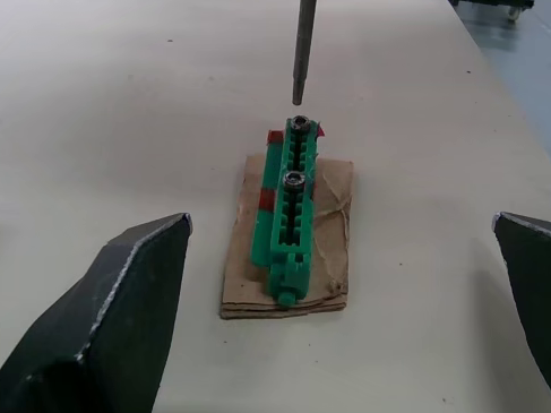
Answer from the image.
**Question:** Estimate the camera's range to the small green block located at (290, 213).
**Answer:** Its depth is about 10.1 cm.

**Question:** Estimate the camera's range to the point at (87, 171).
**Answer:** Its depth is about 13.0 cm.

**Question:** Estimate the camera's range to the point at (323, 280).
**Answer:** Its depth is about 9.8 cm.

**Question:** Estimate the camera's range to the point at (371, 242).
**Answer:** Its depth is about 11.0 cm.

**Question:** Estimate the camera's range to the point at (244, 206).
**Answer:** Its depth is about 11.5 cm.

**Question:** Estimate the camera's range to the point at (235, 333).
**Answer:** Its depth is about 9.5 cm.

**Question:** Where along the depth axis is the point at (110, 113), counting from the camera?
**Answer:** The camera is 14.9 cm from the point at (110, 113).

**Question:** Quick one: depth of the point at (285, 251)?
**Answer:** About 9.0 cm.

